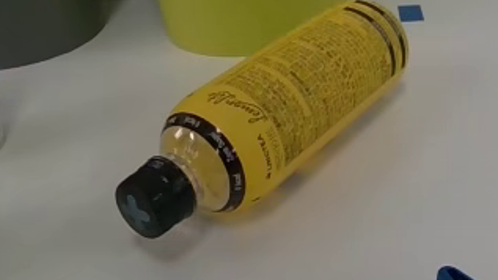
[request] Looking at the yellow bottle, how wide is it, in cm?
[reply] 6.0 cm.
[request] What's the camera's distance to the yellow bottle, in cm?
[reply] 28.2 cm.
